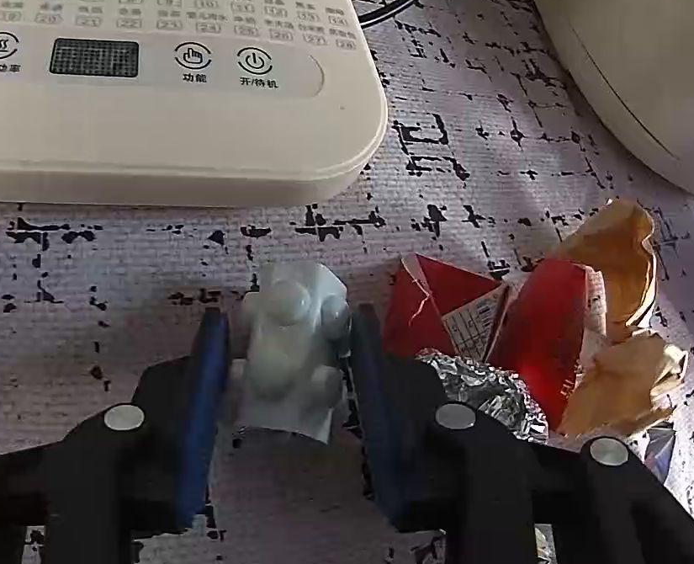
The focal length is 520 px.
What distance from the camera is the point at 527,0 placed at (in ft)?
0.93

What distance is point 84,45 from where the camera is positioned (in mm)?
112

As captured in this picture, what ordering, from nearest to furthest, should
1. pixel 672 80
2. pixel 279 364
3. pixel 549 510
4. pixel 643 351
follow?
pixel 549 510
pixel 279 364
pixel 643 351
pixel 672 80

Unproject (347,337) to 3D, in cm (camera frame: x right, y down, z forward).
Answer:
(0.0, 1.3, 12.1)

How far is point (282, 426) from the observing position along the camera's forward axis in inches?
4.56

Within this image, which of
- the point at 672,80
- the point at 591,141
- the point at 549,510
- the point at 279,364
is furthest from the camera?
the point at 591,141

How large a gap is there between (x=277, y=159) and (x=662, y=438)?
0.20 meters

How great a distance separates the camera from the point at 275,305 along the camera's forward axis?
0.12 meters

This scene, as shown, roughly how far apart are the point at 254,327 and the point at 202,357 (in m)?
0.02

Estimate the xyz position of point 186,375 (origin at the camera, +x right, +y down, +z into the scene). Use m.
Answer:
(-0.030, 0.019, 0.095)

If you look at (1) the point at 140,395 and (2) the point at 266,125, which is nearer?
(1) the point at 140,395

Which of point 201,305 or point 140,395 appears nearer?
point 140,395

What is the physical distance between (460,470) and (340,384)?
0.156 ft

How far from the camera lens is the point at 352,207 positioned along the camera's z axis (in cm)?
16.4

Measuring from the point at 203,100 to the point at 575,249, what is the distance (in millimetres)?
150

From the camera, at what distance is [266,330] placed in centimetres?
11.6

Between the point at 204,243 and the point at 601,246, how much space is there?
14.9 cm

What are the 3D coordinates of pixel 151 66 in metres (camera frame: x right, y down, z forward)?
(-0.050, -0.055, 0.119)

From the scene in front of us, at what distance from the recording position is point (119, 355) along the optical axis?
118mm

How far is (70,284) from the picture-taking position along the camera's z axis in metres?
0.12

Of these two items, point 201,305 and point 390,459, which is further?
point 201,305

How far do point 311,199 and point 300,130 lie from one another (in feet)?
0.06

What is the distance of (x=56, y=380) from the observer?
4.27 inches
